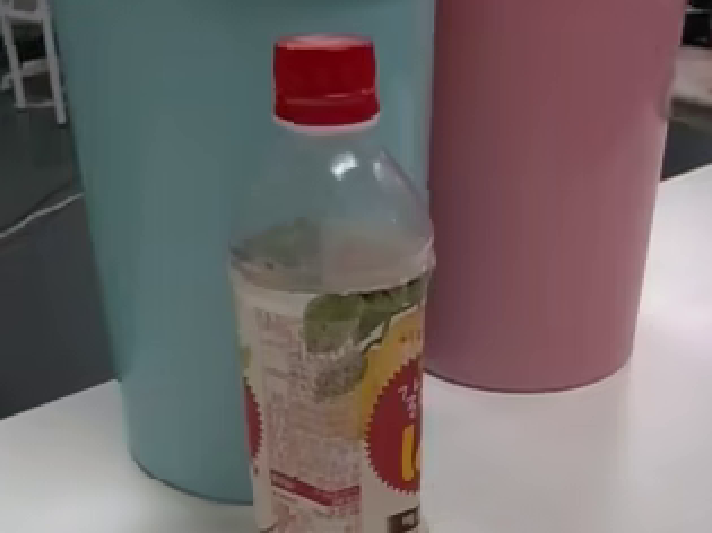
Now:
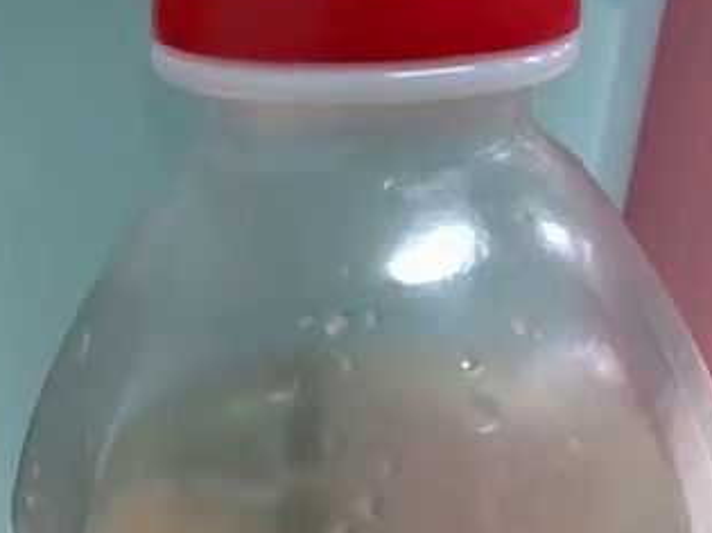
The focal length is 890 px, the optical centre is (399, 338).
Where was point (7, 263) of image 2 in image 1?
[195, 188]
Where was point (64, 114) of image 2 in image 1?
[222, 132]
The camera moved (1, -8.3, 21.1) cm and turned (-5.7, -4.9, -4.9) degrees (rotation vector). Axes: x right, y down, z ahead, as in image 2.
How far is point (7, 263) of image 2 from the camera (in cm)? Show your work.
Same point in image 1: (195, 188)
Lens distortion: small
Corrected for the turn = (195, 188) rotated by (5.7, 4.9, 4.9) degrees = (287, 84)
Parallax in x = 287 - 7 = 280 px
Pixels from centre = 287 - 399 = -112 px
Depth = (focal length * move right - pixels from centre * move ahead) / parallax = (890 * 1 - (-112) * 21.1) / 280 = (890 - (-2363.2)) / 280 = 3253.2 / 280 = 11.6 cm
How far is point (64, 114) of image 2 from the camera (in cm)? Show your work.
Same point in image 1: (222, 132)
Lens distortion: small
Corrected for the turn = (222, 132) rotated by (5.7, 4.9, 4.9) degrees = (318, 28)
Parallax in x = 318 - 64 = 254 px
Pixels from centre = 318 - 399 = -81 px
Depth = (focal length * move right - pixels from centre * move ahead) / parallax = (890 * 1 - (-81) * 21.1) / 254 = (890 - (-1709.1)) / 254 = 2599.1 / 254 = 10.2 cm
